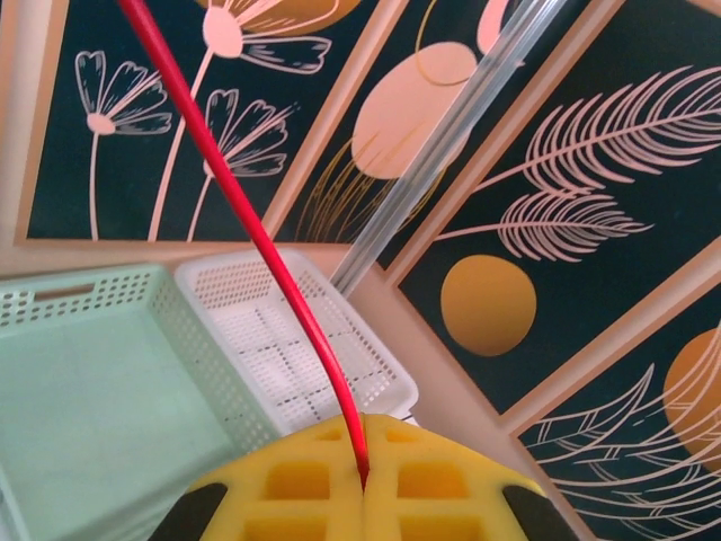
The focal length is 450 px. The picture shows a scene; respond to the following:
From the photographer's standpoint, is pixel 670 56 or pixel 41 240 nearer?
pixel 41 240

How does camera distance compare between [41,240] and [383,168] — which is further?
[383,168]

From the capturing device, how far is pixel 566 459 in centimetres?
69.1

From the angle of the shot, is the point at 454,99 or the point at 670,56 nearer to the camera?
the point at 670,56

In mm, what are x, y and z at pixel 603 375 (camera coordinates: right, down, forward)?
(362, 152, 653)

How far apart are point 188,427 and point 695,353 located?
0.666 metres

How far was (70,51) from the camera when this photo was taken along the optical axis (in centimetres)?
40.3

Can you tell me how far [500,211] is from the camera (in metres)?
0.751

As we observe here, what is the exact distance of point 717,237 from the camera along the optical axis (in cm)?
55.8

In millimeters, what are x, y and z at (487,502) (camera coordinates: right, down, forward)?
(18, 31, 60)

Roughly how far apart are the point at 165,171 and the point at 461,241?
0.500 meters

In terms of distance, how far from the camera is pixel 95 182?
0.508 metres

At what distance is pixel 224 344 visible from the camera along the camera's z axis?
0.572 metres

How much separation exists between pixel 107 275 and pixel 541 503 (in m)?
0.625

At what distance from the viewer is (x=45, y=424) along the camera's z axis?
0.485m

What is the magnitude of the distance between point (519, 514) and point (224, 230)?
67.5cm

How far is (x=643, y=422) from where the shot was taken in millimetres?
620
